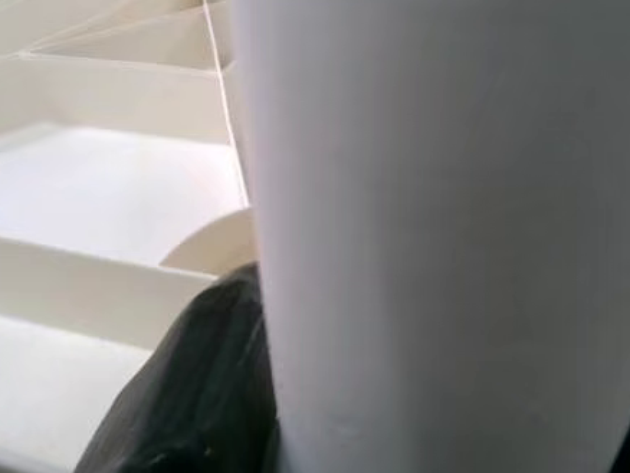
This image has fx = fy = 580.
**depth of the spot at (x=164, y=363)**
6.4 centimeters

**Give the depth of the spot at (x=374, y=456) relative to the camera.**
5.7 centimeters

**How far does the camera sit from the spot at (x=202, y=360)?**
6.3 centimeters

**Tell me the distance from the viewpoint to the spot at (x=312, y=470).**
6.2 centimeters

